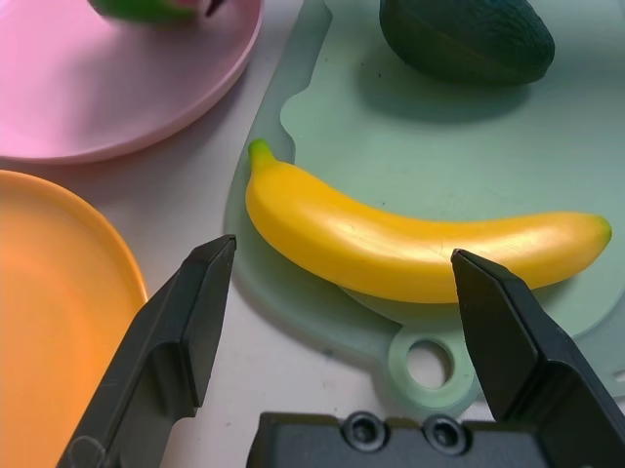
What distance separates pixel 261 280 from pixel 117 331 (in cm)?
6.5

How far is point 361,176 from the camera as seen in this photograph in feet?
0.637

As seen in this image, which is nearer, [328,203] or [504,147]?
[328,203]

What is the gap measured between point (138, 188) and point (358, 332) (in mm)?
134

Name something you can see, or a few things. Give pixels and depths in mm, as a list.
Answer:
- banana (410, 243): 145 mm

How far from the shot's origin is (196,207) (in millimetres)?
194

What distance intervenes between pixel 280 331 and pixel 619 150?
0.189 meters

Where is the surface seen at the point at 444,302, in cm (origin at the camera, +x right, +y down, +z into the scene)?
(5.2, 2.6, 14.9)

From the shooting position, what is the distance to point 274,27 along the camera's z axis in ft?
0.782

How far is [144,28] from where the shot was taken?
0.236 metres

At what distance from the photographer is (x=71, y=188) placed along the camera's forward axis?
0.661ft

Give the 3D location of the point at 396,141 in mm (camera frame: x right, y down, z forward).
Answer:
(45, -49, 201)

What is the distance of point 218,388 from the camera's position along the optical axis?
0.162 m

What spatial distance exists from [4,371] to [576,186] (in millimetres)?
275

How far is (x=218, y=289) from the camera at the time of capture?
4.23 inches

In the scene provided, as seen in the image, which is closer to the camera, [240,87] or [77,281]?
[77,281]

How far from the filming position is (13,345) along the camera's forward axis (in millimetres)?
170

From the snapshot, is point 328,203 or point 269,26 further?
point 269,26
